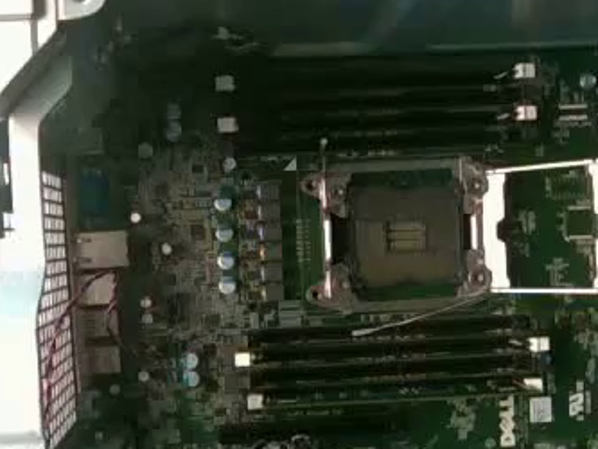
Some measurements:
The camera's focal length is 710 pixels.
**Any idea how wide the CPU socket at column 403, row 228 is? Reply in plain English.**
The estimated width of the CPU socket at column 403, row 228 is 8.0 centimetres.

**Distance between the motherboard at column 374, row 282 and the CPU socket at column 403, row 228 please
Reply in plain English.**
Straight-line distance, the motherboard at column 374, row 282 to the CPU socket at column 403, row 228: 3.1 centimetres.

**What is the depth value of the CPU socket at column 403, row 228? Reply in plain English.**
The camera sees the CPU socket at column 403, row 228 at a depth of 35.9 centimetres.

